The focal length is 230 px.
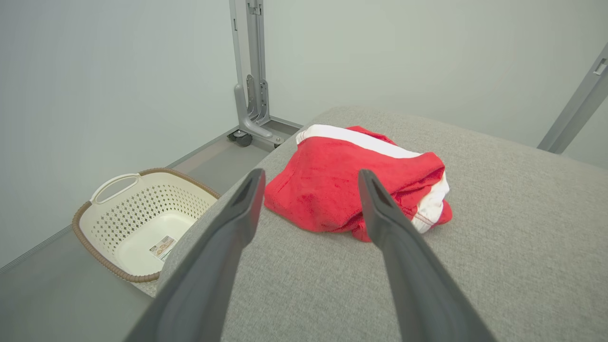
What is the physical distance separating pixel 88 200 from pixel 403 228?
765 millimetres

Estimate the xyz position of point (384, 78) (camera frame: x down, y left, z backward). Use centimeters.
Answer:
(-27.8, -26.6, -75.4)

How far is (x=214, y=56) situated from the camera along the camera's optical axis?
750mm

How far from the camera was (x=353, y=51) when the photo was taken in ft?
2.486

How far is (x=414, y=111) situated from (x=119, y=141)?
868 millimetres

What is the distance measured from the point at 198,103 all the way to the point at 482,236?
79.8cm

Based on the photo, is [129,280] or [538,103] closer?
[129,280]

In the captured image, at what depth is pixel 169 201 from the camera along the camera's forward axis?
0.655 meters

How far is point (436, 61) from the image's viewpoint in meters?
0.661

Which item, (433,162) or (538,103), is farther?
(538,103)

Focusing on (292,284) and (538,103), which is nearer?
(292,284)

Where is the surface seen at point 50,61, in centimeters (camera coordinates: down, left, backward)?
(-20.0, 49.5, -42.2)

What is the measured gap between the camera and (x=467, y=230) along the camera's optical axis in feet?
0.785

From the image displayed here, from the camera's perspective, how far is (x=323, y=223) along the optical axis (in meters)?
0.222

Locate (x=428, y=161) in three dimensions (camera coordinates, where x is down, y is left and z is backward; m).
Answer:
(-0.002, -0.138, -0.256)

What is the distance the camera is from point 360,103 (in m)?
0.839

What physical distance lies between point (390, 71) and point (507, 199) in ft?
1.880

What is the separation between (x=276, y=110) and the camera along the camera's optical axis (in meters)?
1.049

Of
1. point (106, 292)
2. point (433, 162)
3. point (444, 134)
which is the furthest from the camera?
point (106, 292)

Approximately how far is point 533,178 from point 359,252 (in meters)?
0.284

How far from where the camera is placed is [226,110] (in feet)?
2.922

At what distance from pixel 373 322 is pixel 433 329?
160mm

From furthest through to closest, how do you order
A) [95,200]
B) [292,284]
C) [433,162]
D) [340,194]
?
[95,200] > [433,162] > [340,194] > [292,284]
